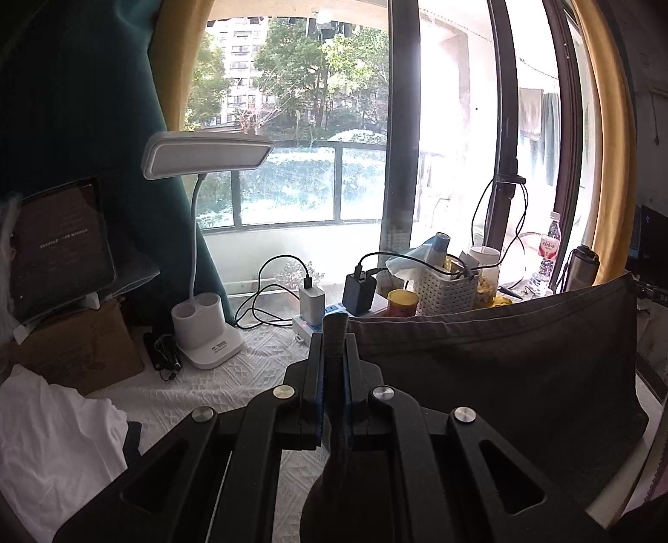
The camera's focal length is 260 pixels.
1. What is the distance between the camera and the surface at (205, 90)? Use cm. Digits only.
37.6
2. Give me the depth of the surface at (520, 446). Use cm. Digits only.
13.7
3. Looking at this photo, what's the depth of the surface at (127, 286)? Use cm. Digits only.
26.0
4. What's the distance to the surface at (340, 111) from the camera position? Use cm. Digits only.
46.7
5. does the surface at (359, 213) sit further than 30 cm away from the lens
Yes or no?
yes
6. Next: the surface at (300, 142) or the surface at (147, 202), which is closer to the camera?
surface at (147, 202)
